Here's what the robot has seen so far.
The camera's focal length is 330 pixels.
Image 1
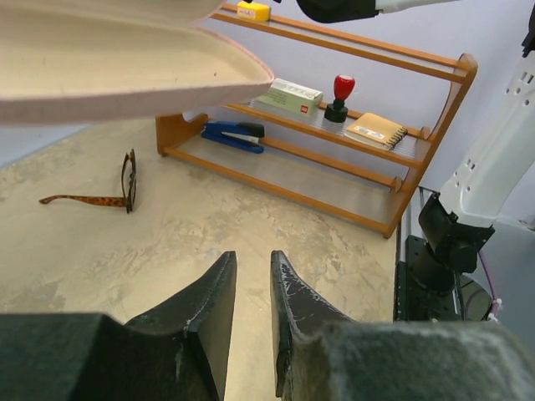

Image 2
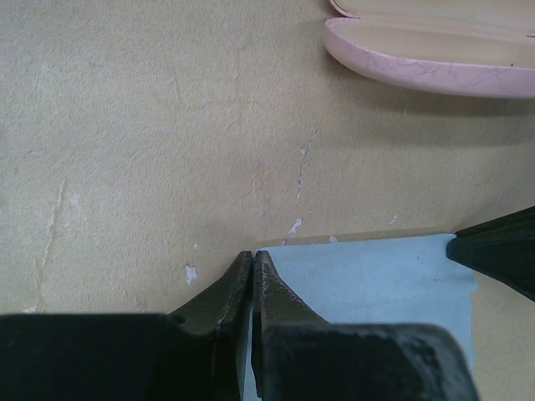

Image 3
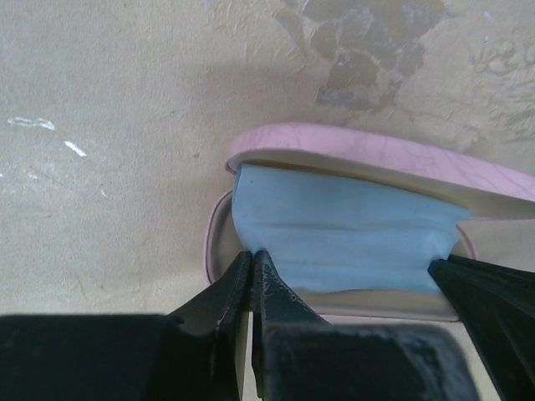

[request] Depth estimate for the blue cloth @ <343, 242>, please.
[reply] 16.5 centimetres
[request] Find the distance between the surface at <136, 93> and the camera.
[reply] 14.8 centimetres
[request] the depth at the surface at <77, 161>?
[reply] 14.7 centimetres
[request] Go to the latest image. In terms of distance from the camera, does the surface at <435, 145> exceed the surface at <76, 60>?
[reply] yes
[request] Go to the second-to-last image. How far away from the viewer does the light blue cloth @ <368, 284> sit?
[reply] 17.1 centimetres
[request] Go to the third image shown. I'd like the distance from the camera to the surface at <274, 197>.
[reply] 14.8 centimetres
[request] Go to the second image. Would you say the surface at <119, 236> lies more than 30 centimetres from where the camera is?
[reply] no
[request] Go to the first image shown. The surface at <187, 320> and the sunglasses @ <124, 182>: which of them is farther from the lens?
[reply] the sunglasses @ <124, 182>
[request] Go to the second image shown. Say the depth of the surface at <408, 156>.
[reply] 17.7 centimetres
